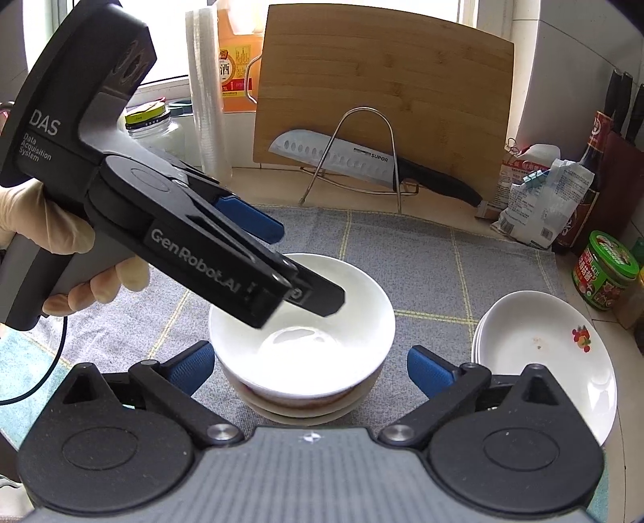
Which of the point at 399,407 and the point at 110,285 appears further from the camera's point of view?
the point at 399,407

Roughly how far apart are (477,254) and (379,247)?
5.39 inches

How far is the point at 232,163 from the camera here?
0.521m

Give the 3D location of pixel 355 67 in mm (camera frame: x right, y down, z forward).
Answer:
(58, -280, 326)

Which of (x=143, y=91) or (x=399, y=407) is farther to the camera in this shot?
(x=143, y=91)

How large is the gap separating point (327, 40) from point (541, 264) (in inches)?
17.11

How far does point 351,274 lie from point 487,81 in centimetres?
35.3

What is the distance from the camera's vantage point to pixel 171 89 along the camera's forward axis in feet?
1.750

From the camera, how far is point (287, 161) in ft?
1.335

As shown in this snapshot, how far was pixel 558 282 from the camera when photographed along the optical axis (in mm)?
313

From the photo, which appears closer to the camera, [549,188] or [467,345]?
[467,345]

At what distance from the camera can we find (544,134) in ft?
1.102

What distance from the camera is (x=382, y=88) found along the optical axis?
1.088ft

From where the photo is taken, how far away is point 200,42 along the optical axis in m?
0.303

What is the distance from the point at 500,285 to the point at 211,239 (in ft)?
1.135

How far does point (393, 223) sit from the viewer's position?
389 mm

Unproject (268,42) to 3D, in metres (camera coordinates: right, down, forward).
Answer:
(-0.063, -0.336, 0.328)
